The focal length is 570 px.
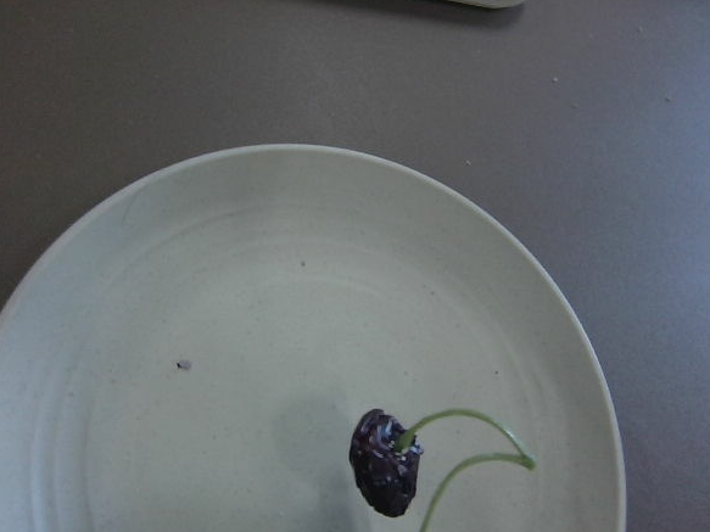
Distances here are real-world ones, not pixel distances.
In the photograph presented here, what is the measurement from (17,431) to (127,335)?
41 mm

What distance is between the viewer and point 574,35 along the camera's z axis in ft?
1.11

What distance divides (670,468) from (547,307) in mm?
89

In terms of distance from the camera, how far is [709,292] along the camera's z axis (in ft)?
0.90

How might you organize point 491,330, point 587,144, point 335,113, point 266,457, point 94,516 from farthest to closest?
point 587,144 > point 335,113 > point 491,330 > point 266,457 > point 94,516

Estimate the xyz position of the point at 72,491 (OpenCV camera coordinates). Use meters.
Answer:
(-0.080, 0.064, 0.161)

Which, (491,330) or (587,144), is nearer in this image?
(491,330)

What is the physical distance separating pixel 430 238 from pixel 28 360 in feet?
0.47

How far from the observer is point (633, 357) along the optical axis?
24.6 cm

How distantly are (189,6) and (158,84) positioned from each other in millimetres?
50

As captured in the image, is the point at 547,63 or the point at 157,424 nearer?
the point at 157,424

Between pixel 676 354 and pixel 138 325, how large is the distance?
0.23 m

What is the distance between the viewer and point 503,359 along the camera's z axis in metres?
0.21

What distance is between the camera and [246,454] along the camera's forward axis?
0.599ft

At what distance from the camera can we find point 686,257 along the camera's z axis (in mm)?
282

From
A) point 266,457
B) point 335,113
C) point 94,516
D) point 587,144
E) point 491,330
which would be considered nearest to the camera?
point 94,516

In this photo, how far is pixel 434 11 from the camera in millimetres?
310

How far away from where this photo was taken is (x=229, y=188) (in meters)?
0.20

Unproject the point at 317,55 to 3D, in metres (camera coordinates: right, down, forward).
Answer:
(-0.018, -0.100, 0.272)

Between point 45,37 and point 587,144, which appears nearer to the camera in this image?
point 45,37

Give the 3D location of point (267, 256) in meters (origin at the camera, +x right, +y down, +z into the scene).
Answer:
(-0.033, -0.004, 0.212)

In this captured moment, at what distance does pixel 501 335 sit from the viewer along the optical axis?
215 millimetres

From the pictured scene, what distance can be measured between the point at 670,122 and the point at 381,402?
25.2 cm
